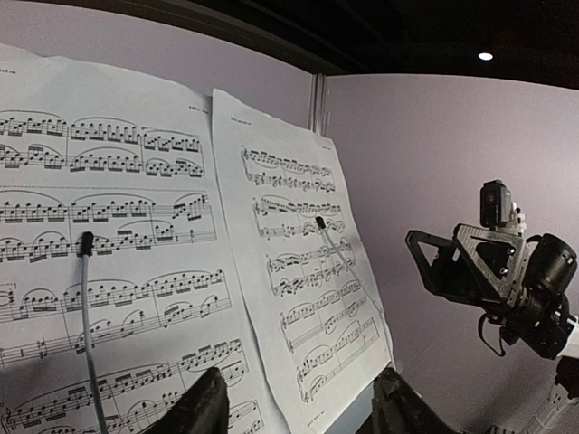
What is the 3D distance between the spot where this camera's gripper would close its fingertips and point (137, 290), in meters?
0.10

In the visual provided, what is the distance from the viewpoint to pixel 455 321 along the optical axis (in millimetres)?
703

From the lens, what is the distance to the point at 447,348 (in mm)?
726

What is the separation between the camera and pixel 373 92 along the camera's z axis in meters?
0.75

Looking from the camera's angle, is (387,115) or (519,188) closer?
(519,188)

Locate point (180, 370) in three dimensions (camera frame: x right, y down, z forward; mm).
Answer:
(-67, 82, 152)

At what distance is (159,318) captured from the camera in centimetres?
15.2

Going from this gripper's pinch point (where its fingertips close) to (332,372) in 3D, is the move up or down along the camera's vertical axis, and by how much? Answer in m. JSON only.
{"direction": "down", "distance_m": 0.080}

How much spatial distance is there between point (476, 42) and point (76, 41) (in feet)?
10.40

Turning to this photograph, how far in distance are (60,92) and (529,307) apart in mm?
459

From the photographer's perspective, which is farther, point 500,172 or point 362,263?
point 500,172

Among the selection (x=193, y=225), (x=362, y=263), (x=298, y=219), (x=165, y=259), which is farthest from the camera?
(x=362, y=263)

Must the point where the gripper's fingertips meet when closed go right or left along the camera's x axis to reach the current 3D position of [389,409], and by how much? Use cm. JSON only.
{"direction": "right", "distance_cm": 2.6}

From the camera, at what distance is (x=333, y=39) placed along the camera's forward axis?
288.6 cm

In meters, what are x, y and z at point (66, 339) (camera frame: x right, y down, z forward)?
(-0.108, 0.053, 0.108)

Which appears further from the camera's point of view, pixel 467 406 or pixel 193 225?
pixel 467 406

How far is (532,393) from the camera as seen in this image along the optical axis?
57.1cm

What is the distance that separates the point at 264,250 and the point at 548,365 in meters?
0.81

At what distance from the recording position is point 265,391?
192 mm

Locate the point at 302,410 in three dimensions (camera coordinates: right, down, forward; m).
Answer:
(0.004, 0.146, 0.211)

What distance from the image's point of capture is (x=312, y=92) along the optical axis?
839mm

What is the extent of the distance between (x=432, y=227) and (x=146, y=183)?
27.30 inches

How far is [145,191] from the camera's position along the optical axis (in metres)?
0.16

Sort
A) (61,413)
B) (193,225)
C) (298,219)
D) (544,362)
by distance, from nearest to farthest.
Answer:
(61,413), (193,225), (298,219), (544,362)

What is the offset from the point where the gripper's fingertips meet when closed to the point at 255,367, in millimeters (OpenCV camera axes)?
(-30, 44, 100)

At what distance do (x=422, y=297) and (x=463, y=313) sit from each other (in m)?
0.12

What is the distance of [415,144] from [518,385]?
28.03 inches
